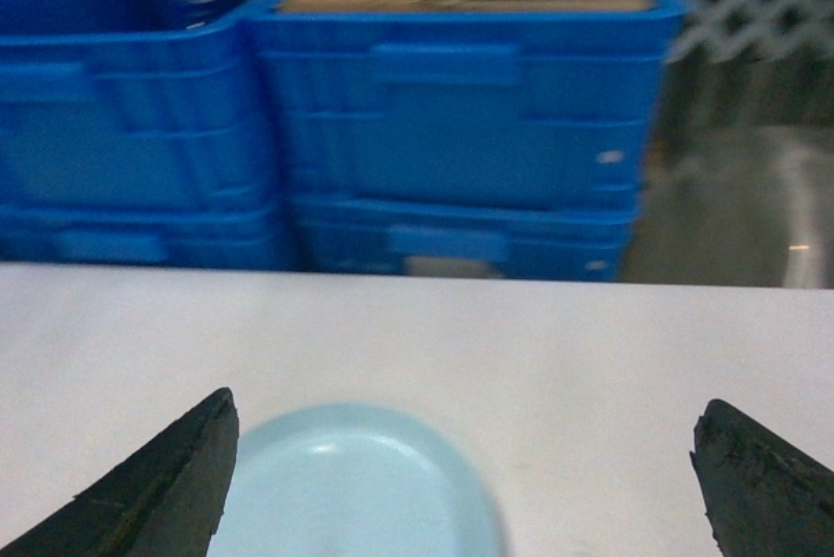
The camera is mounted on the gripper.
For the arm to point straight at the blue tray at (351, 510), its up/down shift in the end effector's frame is 204 millimetres down.
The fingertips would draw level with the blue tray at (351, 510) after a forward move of 137 millimetres.
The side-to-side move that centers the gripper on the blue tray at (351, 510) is 48 millimetres left.
